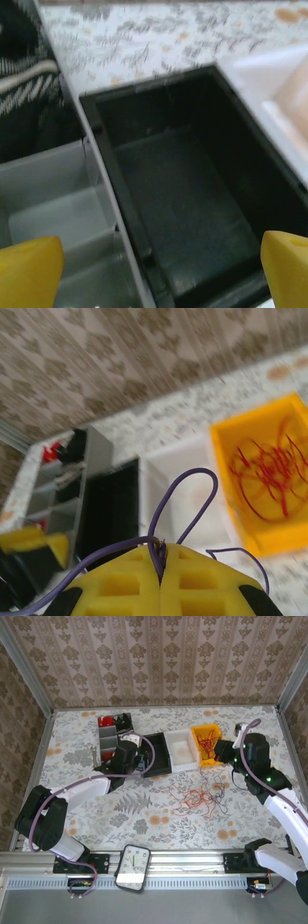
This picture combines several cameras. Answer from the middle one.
What's the camera depth reading for pixel [205, 590]? 6.3 cm
What's the camera depth reading for pixel [95, 341]? 53.2 cm
What's the camera depth reading for pixel [198, 546]? 36.3 cm
What's the camera depth reading for pixel [147, 362]? 56.1 cm
What's the camera depth reading for pixel [224, 328]? 47.0 cm
